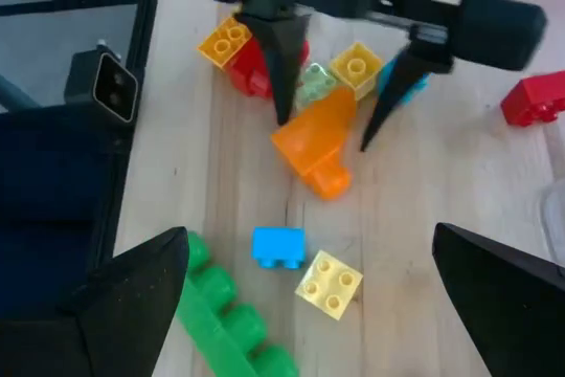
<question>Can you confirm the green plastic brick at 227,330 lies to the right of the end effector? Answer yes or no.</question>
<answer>No.</answer>
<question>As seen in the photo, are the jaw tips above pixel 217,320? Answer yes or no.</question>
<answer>Yes.</answer>
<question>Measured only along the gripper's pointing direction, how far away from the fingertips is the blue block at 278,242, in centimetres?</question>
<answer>Around 9.1 cm.</answer>
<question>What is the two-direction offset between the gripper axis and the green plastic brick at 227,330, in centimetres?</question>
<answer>Left 4.7 cm; down 9.7 cm.</answer>
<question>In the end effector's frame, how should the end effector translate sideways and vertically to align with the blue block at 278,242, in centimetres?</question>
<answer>Left 1.6 cm; down 5.1 cm.</answer>
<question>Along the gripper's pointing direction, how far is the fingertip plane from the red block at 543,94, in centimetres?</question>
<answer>Around 13.0 cm.</answer>
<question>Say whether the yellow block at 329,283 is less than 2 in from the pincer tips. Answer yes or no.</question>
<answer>No.</answer>
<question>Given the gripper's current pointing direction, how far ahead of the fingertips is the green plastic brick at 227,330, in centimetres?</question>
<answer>Around 6.6 cm.</answer>
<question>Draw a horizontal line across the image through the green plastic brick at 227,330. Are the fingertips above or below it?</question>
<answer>Above.</answer>
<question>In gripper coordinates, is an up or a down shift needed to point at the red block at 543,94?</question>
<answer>Up.</answer>
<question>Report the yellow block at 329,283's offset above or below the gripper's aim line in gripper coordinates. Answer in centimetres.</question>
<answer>Down 7.5 cm.</answer>
